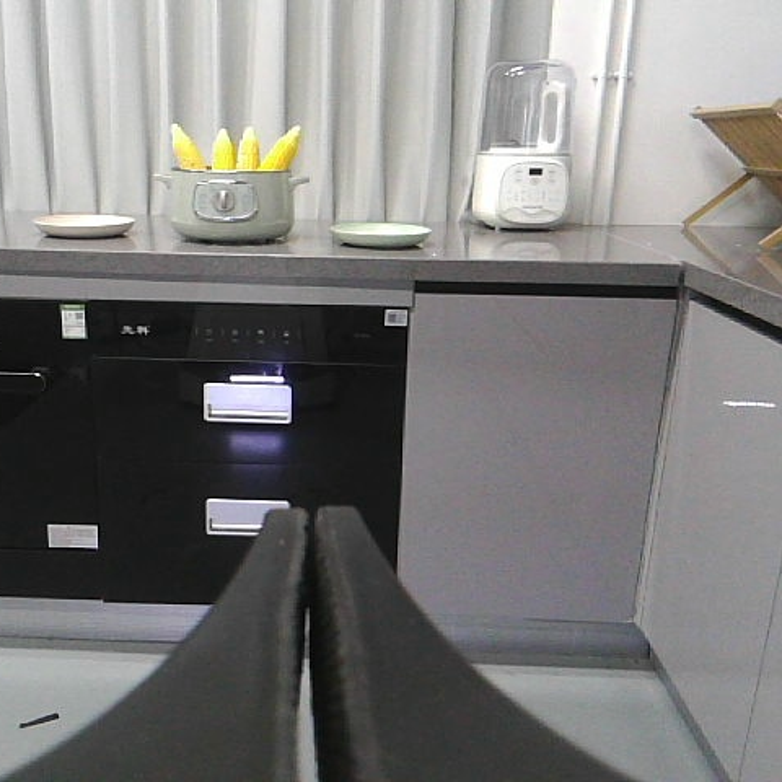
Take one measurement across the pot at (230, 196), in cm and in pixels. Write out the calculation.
True size: about 12.6 cm
Opposite edges: (229, 242), (231, 172)
Apparent size = sqrt((231 - 229)^2 + (242 - 172)^2) = 70 px
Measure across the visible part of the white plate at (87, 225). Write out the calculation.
True size: about 17.8 cm
Opposite edges: (36, 225), (131, 225)
Apparent size = 131 - 36 = 95 px
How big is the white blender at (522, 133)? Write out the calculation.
True size: about 35.4 cm
Opposite edges: (518, 226), (526, 62)
Apparent size = sqrt((526 - 518)^2 + (226 - 62)^2) = 164 px
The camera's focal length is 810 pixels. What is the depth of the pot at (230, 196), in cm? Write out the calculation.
Depth = focal length * true size / apparent size = 810 * 12.6 / 70 = 145.8 cm
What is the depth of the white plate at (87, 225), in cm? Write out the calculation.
Depth = focal length * true size / apparent size = 810 * 17.8 / 95 = 151.8 cm
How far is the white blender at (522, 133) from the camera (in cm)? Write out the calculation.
Depth = focal length * true size / apparent size = 810 * 35.4 / 164 = 174.8 cm
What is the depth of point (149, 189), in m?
2.036
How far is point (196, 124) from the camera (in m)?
1.978
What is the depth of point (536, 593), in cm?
160.2
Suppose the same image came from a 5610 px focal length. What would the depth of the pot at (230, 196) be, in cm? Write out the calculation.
Depth = focal length * true size / apparent size = 5610 * 12.6 / 70 = 1009.8 cm
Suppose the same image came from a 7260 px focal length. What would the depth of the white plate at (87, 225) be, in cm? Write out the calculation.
Depth = focal length * true size / apparent size = 7260 * 17.8 / 95 = 1360.3 cm
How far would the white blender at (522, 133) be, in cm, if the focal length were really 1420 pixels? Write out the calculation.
Depth = focal length * true size / apparent size = 1420 * 35.4 / 164 = 306.5 cm
